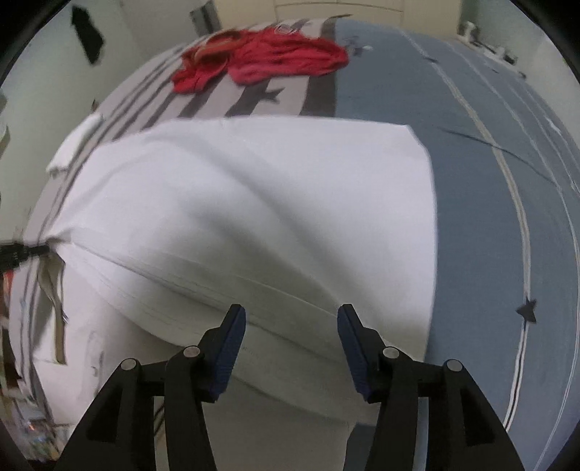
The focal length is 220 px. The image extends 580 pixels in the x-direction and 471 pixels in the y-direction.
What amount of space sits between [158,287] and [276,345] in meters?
0.109

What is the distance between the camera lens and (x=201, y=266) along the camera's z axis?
16.4 centimetres

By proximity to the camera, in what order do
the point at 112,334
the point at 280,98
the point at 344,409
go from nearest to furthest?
the point at 344,409 → the point at 112,334 → the point at 280,98

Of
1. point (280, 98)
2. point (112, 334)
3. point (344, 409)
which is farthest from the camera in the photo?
point (280, 98)

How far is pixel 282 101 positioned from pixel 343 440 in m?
0.350

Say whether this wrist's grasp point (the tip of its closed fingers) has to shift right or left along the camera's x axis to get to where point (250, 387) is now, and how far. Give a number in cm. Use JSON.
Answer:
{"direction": "left", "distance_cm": 2.9}

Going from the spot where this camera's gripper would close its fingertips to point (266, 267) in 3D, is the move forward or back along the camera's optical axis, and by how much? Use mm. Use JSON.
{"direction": "forward", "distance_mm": 28}

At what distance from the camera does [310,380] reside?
12.7 cm

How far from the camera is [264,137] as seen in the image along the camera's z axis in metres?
0.202

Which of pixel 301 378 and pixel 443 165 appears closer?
pixel 301 378

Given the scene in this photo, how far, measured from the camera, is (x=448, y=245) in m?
0.149

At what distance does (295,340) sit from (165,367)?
86 mm

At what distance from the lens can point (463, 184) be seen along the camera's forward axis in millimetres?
168

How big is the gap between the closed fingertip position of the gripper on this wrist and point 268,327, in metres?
0.025

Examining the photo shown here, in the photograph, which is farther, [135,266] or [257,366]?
[135,266]

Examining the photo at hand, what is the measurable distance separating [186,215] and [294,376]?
0.156 m

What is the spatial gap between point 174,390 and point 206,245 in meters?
0.128

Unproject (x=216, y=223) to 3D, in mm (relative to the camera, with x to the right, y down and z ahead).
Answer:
(-61, -23, 175)

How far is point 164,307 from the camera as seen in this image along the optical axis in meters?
0.157

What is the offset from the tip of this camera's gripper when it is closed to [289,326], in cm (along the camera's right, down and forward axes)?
(-0.3, 1.2, 1.1)

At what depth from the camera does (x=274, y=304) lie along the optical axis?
0.481ft

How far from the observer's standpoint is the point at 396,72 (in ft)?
0.870

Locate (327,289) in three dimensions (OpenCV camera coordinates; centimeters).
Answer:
(2.3, 2.5, 14.6)

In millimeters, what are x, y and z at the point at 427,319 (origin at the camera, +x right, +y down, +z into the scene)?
(92, 46, 128)

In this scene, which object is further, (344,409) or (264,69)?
(264,69)

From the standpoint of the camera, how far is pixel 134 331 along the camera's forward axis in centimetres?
15.4

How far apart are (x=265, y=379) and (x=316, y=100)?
0.299m
